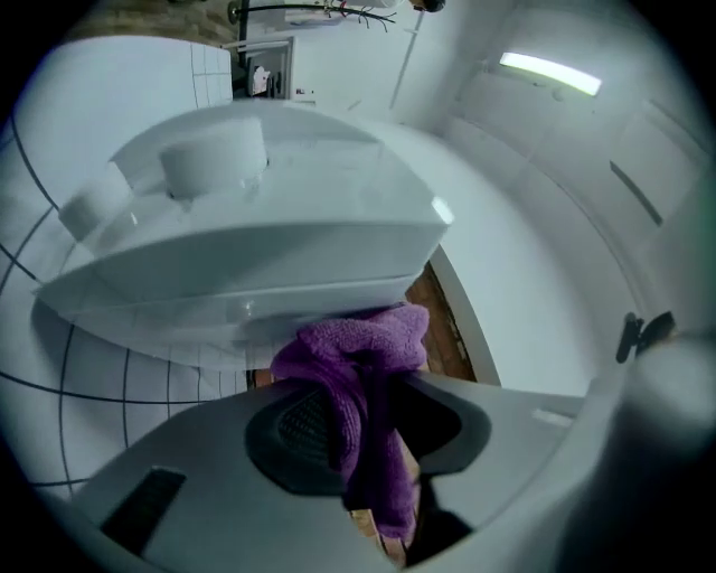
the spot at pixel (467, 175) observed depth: 129.6 cm.
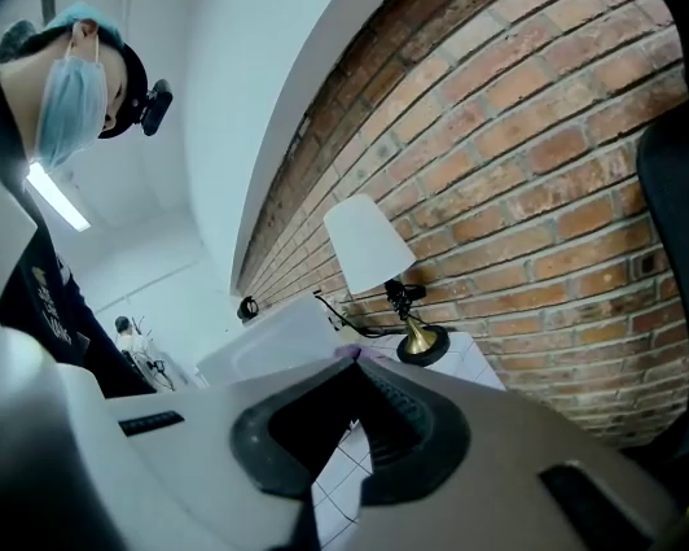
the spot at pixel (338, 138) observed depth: 44.0 cm.
